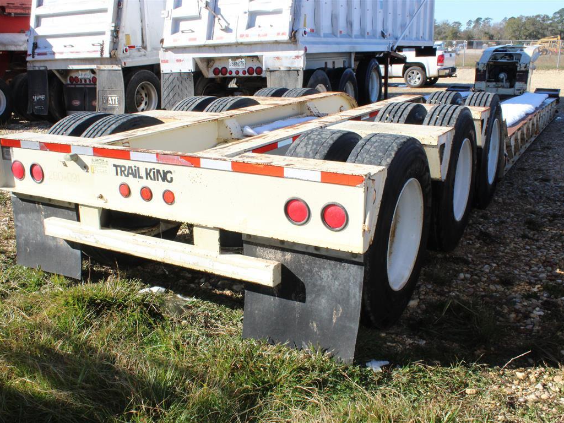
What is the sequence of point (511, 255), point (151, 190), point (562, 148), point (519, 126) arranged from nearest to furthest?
point (151, 190) < point (511, 255) < point (519, 126) < point (562, 148)

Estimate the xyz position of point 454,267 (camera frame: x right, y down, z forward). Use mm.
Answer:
(1250, 410, 4133)

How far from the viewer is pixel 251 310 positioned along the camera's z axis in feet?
9.51

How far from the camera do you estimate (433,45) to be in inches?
644

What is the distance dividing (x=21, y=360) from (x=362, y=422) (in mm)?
1569

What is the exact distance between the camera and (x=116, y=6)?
10203mm

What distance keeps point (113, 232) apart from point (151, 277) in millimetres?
839

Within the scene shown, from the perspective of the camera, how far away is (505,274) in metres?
4.03

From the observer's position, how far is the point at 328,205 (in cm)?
249

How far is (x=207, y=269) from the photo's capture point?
111 inches

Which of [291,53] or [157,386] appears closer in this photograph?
[157,386]

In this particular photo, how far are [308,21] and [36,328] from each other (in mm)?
7756

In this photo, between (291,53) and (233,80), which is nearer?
(291,53)

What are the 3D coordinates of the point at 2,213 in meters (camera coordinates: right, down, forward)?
(-2.62, 0.02, 5.24)

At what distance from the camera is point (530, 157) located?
815 cm

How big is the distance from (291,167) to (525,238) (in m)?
3.03

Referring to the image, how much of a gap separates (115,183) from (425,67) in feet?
62.6

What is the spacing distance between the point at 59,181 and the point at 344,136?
1.67m

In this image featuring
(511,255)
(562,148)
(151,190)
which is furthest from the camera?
(562,148)

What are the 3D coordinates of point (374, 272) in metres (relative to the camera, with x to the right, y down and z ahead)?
(0.45, 0.30, 2.75)

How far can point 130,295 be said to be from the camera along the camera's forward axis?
325cm

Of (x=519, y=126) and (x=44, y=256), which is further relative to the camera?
(x=519, y=126)

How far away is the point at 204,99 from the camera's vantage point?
558 cm
